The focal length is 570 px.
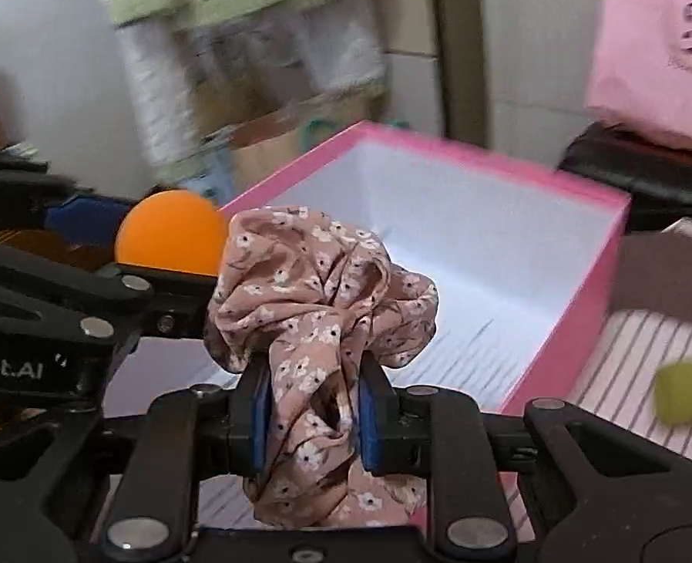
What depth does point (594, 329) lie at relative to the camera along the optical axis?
0.318 metres

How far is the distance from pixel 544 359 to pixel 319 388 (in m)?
0.139

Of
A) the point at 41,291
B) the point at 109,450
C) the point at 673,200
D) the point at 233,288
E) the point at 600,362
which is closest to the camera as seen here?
the point at 109,450

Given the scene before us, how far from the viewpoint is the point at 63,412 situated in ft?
0.275

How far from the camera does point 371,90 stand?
1.290 meters

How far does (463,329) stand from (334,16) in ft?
3.240

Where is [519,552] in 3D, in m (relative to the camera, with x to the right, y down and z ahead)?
(0.020, 0.030, 0.057)

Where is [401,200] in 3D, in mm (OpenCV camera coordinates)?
(41, -60, 423)

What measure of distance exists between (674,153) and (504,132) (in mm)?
386

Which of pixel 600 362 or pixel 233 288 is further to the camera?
pixel 600 362

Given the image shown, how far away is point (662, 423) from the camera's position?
0.305 metres

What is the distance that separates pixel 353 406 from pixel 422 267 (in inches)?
12.78

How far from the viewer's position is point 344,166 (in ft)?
1.345

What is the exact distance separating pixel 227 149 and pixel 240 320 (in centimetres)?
114.0

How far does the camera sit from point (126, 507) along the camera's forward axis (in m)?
0.061

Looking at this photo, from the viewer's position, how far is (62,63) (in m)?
1.316

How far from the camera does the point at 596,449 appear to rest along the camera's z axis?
0.082m

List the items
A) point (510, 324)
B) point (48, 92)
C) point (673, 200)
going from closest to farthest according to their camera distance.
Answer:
1. point (510, 324)
2. point (673, 200)
3. point (48, 92)

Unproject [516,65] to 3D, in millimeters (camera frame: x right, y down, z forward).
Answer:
(324, -396, 984)

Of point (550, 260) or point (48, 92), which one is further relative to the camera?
point (48, 92)

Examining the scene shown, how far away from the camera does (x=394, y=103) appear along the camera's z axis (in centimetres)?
134.1

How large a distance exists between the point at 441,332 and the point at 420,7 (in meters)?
0.983

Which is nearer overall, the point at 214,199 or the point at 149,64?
the point at 149,64
